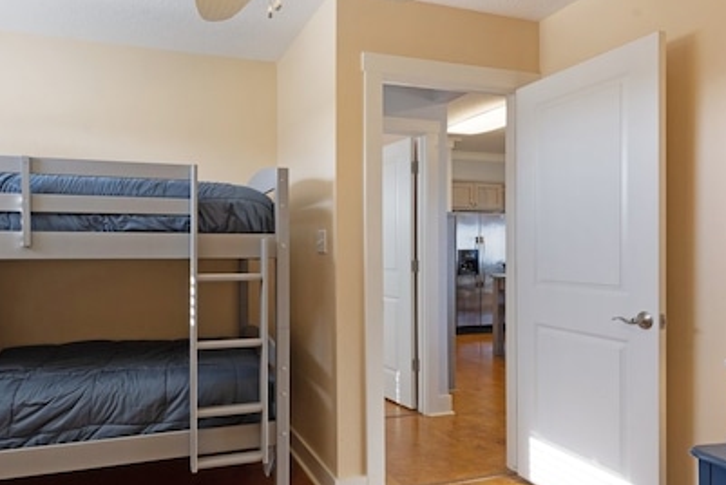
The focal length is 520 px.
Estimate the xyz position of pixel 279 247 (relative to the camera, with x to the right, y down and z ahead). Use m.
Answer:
(-0.38, 0.02, 2.25)

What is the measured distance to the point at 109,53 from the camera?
3.04 meters

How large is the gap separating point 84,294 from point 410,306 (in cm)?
226

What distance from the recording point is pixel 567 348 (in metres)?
2.51

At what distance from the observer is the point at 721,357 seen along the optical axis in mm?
2102

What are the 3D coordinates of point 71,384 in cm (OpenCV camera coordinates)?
(-118, 58, 197)

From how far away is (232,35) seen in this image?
299 cm

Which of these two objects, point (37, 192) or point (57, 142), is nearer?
point (37, 192)

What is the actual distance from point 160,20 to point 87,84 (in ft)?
2.17

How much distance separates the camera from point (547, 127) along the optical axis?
8.61ft

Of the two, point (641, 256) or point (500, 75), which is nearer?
point (641, 256)

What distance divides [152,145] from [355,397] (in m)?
2.00

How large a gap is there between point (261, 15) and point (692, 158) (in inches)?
82.5

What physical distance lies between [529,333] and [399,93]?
1.91 meters

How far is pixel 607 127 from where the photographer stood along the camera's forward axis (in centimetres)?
233

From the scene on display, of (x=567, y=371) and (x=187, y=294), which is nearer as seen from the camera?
(x=567, y=371)

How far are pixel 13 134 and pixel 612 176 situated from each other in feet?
10.3

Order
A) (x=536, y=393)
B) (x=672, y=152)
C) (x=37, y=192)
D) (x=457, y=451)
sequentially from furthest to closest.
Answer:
(x=457, y=451) > (x=536, y=393) > (x=672, y=152) > (x=37, y=192)

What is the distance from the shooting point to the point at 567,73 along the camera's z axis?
2517 millimetres

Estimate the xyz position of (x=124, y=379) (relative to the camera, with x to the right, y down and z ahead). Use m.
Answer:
(-1.01, 0.57, 2.06)

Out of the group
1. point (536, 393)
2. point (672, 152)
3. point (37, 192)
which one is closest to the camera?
point (37, 192)

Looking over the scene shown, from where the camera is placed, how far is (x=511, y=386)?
289 centimetres

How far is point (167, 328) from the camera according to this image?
10.2 ft
